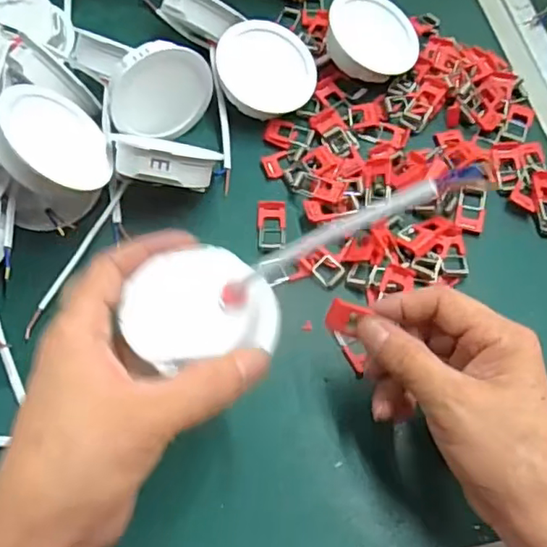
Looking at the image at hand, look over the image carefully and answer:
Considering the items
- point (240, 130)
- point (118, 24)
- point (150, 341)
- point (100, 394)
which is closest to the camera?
point (100, 394)

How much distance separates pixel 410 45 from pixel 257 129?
0.132m

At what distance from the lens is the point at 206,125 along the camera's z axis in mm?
427

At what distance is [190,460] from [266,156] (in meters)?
0.209

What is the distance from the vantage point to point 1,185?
1.154 ft

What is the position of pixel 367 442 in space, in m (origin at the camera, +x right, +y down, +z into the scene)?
(0.053, 0.096, 0.329)

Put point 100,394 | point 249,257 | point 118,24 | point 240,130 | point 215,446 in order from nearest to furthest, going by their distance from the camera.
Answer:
point 100,394 < point 215,446 < point 249,257 < point 240,130 < point 118,24

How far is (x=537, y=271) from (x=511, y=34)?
21.1 centimetres

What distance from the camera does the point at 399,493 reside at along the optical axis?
31.4 centimetres

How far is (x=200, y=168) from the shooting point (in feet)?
1.198

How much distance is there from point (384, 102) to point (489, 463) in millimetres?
274

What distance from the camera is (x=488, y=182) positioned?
0.398 meters

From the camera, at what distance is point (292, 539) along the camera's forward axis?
0.311 m

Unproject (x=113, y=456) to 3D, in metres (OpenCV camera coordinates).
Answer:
(-0.056, 0.064, 0.203)

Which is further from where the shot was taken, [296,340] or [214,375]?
[296,340]

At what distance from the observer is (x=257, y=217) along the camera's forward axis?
15.30 inches

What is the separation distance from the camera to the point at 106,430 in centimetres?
20.6

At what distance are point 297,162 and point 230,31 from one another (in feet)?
0.337

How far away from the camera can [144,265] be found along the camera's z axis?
263 millimetres

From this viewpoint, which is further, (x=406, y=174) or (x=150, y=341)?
(x=406, y=174)

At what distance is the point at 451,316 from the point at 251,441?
5.27 inches

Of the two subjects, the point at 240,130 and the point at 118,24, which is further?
the point at 118,24

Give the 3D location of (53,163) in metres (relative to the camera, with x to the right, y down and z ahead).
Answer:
(-0.126, -0.063, 0.333)
